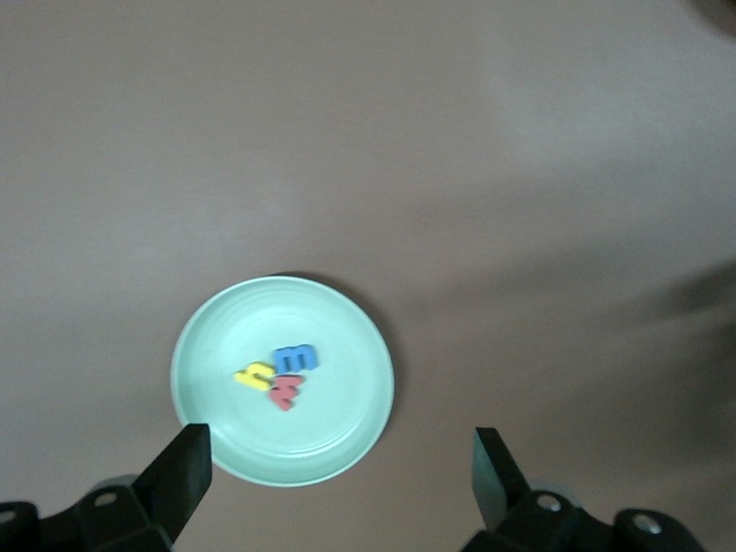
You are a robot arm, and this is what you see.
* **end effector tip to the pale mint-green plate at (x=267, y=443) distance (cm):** 30.2
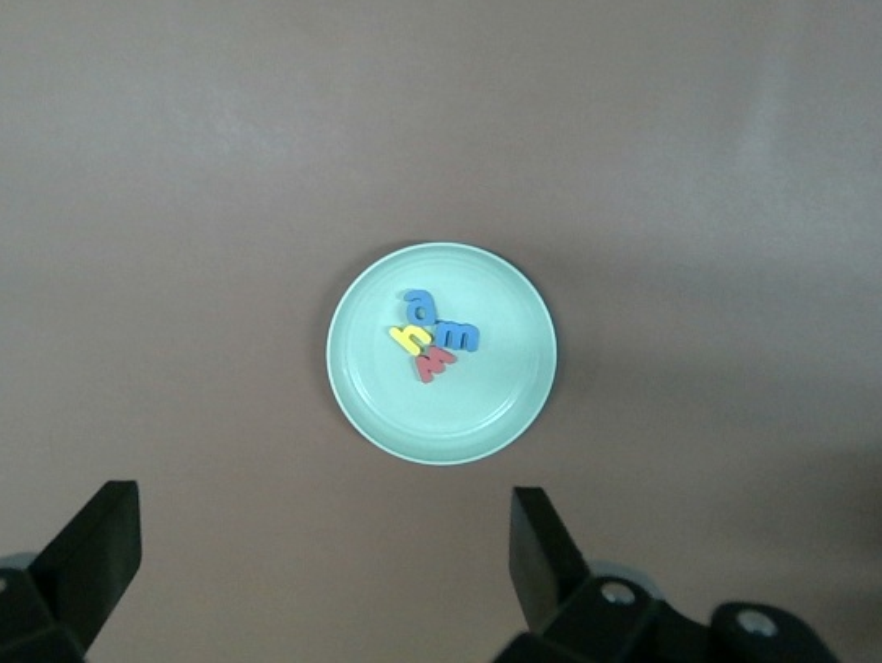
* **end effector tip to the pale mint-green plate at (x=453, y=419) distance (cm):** 43.2
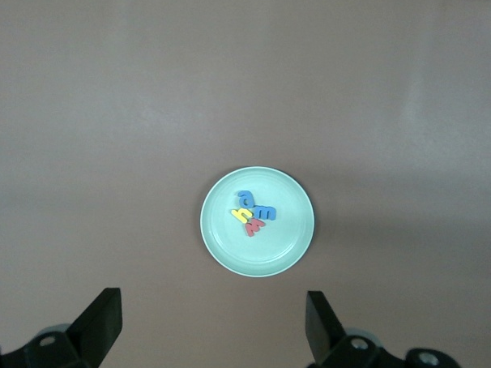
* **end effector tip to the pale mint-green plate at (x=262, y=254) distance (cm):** 42.9
